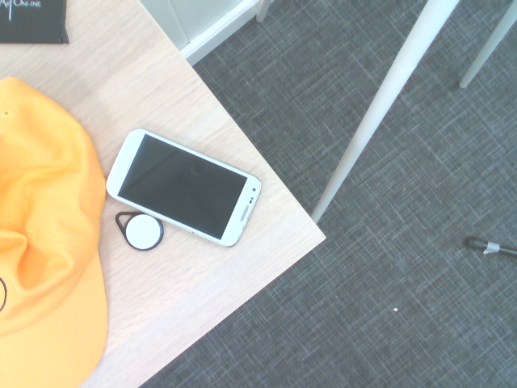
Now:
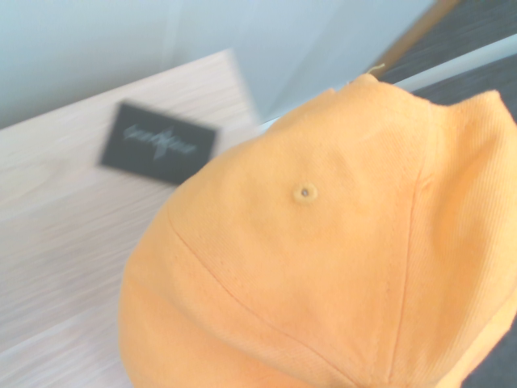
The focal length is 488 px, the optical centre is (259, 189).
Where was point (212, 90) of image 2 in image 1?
out of view
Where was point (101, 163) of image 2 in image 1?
out of view
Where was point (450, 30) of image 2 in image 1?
out of view
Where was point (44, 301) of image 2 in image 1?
out of view
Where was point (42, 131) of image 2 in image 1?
out of view
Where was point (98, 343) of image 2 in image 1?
out of view
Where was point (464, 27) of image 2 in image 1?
out of view
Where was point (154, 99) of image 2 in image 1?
out of view
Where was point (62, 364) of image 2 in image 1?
out of view
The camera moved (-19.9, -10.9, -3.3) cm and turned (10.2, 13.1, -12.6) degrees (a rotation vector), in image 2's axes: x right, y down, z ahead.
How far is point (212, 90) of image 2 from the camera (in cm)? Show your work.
In image 1: out of view, so can't triangulate
Depth ≈ 46.5 cm
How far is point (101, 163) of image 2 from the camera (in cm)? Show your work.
In image 1: out of view, so can't triangulate
Depth ≈ 41.9 cm
